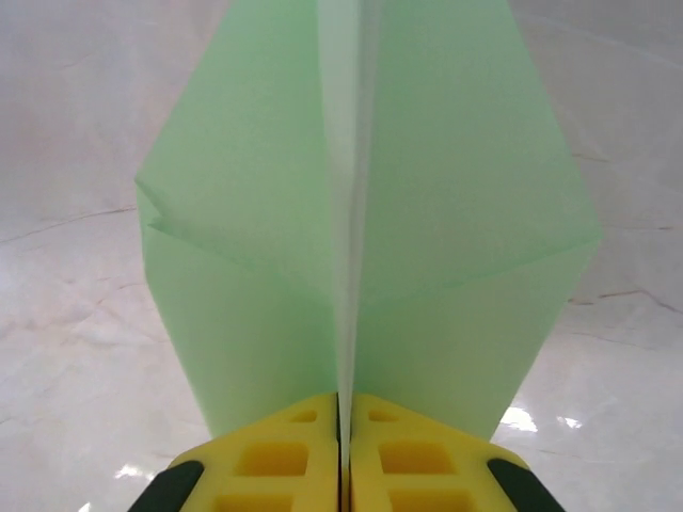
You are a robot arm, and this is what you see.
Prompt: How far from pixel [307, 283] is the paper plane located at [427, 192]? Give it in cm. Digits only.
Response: 4

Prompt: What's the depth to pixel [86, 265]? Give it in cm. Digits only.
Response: 16

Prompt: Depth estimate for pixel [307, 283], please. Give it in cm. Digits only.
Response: 11

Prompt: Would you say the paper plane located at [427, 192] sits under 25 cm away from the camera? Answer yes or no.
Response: yes

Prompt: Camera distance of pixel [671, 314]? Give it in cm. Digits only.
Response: 11

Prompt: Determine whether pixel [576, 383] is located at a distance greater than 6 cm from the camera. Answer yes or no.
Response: yes

